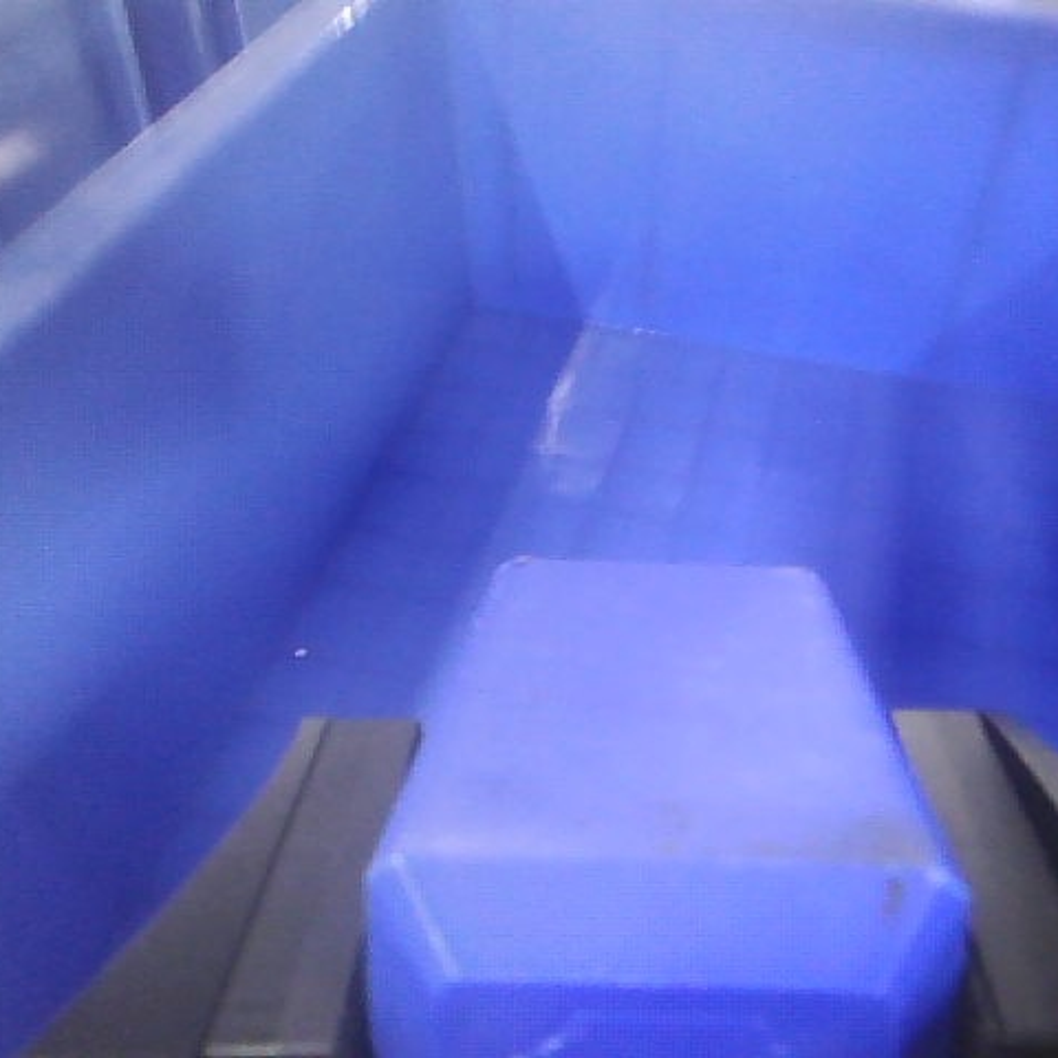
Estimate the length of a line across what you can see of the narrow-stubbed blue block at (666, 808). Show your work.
True size ≈ 3.9 cm
Endpoints: (397, 808), (922, 808)
Apparent size = 922 - 397 = 525 px
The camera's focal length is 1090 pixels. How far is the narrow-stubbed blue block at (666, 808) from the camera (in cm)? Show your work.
Distance = focal length × true size / apparent size = 1090 × 3.9 / 525 = 8.1 cm
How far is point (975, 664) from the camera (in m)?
0.395
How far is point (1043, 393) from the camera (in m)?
0.506
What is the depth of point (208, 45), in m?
0.498
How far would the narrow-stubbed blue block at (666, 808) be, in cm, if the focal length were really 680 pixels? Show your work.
Distance = focal length × true size / apparent size = 680 × 3.9 / 525 = 5.1 cm
